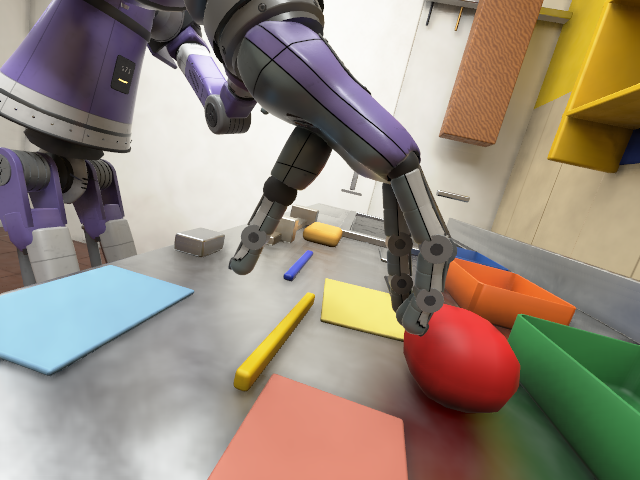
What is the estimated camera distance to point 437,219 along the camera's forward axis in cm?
15.2

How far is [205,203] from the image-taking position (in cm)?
231.9

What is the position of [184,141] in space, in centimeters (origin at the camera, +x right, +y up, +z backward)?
(-101.5, 73.8, -226.3)

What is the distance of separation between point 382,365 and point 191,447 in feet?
0.48

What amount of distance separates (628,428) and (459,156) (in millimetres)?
2106

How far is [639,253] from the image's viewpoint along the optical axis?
37.72 inches

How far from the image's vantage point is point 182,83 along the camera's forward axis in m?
2.19

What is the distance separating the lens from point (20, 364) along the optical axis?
15.5 cm

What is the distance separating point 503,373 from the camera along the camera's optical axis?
0.595ft

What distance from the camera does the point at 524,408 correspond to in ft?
0.74

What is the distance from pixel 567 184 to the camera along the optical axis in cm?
139.0

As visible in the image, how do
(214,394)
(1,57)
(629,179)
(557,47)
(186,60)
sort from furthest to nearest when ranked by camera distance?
(1,57) > (557,47) > (629,179) > (186,60) > (214,394)

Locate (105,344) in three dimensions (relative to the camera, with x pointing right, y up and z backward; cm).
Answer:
(-13.3, -6.5, -18.7)

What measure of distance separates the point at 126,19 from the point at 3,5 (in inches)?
104.16

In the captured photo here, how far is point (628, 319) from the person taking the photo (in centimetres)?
47.7

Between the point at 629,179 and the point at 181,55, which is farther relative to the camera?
the point at 629,179

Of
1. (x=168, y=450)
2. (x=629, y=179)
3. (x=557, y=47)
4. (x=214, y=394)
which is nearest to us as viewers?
(x=168, y=450)

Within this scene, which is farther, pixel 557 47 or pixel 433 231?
pixel 557 47

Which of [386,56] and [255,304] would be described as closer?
[255,304]

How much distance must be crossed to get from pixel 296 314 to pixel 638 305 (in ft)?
1.82

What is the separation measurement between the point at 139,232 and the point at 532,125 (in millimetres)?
2903

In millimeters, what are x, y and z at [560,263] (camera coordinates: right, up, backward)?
(527, -51, -662)

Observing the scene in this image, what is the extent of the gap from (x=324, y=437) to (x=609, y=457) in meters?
0.16
